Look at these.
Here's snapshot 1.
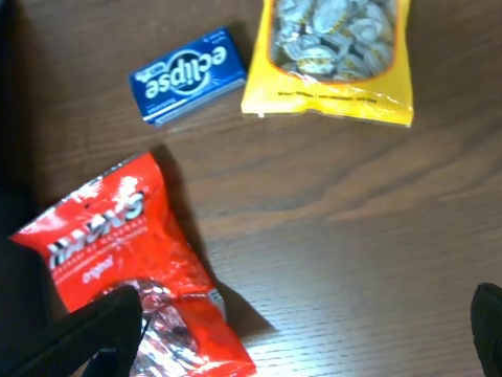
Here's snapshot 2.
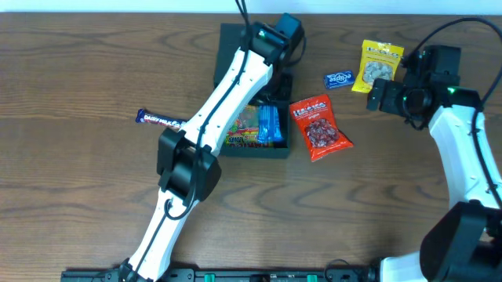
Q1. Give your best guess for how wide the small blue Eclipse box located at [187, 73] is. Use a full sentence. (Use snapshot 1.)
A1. To grasp the small blue Eclipse box located at [187, 73], the gripper must open about 4.0 cm.

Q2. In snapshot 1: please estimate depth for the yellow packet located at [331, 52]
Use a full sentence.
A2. The range from the camera to the yellow packet located at [331, 52] is 21.3 cm.

